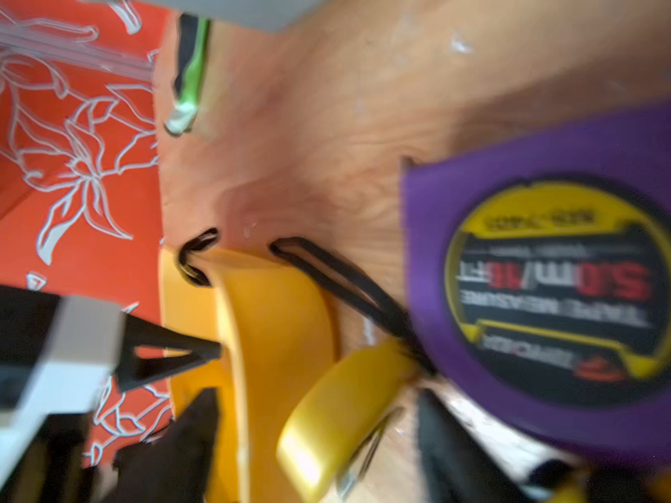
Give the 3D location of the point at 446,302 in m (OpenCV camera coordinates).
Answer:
(0.031, 0.013, 0.082)

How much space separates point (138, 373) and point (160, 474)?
0.175 metres

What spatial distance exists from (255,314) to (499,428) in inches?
4.14

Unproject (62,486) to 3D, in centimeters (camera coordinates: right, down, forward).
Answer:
(-13.4, 10.7, 13.3)

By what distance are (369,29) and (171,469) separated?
0.583 ft

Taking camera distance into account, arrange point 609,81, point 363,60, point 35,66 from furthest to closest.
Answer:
point 35,66, point 363,60, point 609,81

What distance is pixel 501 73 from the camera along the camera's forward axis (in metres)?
0.096

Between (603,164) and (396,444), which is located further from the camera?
(396,444)

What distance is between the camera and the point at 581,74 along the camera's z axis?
0.081m

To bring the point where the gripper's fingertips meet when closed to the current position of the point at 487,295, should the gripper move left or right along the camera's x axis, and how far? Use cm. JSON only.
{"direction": "right", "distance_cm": 4.2}

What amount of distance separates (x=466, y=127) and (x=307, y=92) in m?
0.114

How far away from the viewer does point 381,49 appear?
13.2cm

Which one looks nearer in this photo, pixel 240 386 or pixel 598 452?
pixel 598 452

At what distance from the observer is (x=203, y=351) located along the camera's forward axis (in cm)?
21.9

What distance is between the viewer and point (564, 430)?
0.210 feet

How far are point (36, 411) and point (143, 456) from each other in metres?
0.073

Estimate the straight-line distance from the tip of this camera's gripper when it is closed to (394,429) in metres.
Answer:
0.066

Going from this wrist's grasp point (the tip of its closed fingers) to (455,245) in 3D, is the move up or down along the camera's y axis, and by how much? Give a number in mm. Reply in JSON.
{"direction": "up", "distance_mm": 50}

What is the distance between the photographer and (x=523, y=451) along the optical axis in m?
0.093

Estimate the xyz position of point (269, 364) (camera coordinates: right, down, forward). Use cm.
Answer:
(-3.2, 5.0, 13.4)

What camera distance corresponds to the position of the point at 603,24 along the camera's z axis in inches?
3.02

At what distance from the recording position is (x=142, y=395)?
0.743 m

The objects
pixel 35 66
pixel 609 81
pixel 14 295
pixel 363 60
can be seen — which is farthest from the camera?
pixel 35 66

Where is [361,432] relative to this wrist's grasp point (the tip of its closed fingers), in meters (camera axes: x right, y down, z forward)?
(0.012, 0.008, -0.001)

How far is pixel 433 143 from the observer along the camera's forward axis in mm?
116

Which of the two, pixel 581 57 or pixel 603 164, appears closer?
pixel 603 164

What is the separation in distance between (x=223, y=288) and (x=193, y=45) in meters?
0.330
